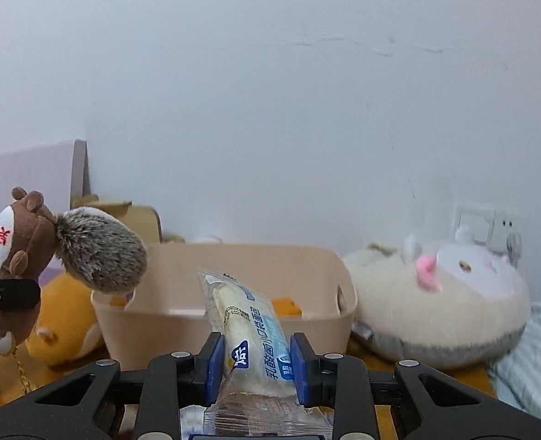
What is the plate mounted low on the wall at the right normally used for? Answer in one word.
Electricity
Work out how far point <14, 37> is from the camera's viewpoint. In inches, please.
26.2 inches
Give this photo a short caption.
Gripper holding a plastic package near a bin
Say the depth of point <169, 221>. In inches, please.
28.0 inches
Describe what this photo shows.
A black gripper holds a clear plastic package with blue and yellow printing in front of a beige bin. Around the bin are plush toys, including a brown one with a fluffy grey tail on the left and a large cream one on the right. A plain pale wall with a socket or switch plate fills the background.
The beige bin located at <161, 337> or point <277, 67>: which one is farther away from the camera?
point <277, 67>
